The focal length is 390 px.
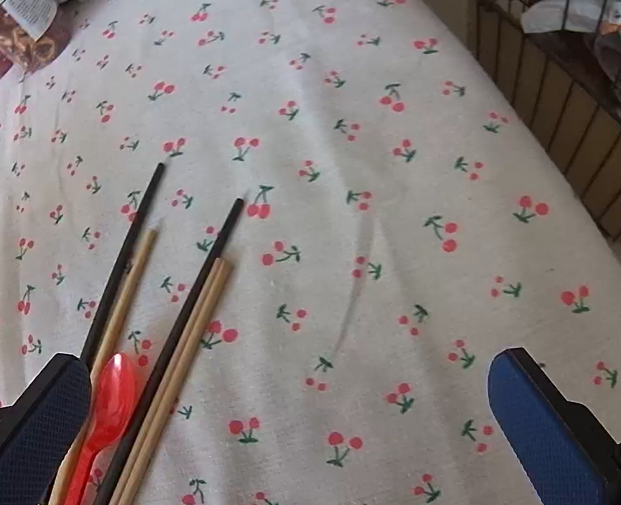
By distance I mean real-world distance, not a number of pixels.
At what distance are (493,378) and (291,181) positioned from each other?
0.481 feet

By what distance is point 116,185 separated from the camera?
251 mm

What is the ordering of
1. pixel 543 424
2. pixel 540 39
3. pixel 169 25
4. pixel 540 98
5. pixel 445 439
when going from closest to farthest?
pixel 543 424 < pixel 445 439 < pixel 169 25 < pixel 540 39 < pixel 540 98

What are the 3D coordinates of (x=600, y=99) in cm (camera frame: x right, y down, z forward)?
(23.6, -11.7, 31.3)

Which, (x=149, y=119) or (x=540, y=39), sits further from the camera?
(x=540, y=39)

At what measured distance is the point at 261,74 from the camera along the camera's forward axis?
25.4 centimetres

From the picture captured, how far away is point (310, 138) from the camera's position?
0.765 feet

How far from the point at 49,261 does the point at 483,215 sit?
0.766ft

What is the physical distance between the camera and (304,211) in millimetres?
221

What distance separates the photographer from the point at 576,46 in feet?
1.053

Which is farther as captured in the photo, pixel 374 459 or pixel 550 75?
pixel 550 75

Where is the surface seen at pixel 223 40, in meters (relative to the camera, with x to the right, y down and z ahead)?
(-0.054, -0.131, 0.269)

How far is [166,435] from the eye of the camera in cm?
19.8

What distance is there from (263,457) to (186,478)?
38mm

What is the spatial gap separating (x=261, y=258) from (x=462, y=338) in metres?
0.097

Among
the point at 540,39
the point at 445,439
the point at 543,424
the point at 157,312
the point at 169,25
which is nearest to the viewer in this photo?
the point at 543,424

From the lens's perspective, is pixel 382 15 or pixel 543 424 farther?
pixel 382 15

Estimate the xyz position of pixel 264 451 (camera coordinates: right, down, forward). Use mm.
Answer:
(-19, 85, 188)

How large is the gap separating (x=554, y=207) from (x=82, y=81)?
0.303 metres

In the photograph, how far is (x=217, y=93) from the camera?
25.6 cm

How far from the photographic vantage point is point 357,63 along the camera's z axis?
24.3 centimetres

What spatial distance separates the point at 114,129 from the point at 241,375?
16.9 centimetres

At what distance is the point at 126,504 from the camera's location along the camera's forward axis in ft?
0.613
